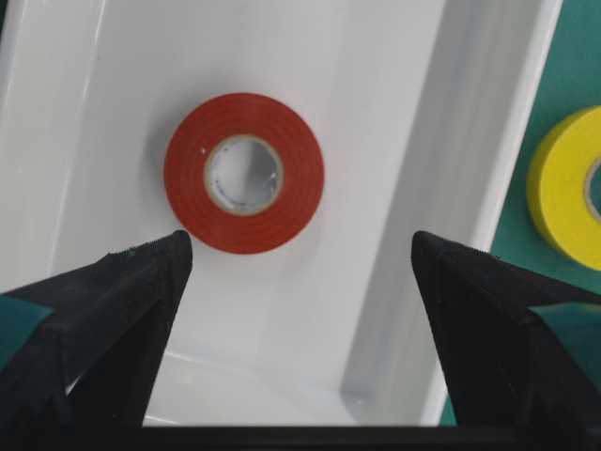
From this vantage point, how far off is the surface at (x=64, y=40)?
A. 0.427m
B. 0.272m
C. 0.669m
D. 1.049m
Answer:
B.
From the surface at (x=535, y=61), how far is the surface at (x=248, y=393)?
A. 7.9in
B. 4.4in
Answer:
A.
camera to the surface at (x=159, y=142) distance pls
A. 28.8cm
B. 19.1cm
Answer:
A.
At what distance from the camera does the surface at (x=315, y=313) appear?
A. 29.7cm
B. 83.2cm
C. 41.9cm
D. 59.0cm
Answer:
A.
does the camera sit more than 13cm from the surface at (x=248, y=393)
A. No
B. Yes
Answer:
B.
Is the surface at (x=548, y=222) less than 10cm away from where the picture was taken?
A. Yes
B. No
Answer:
B.
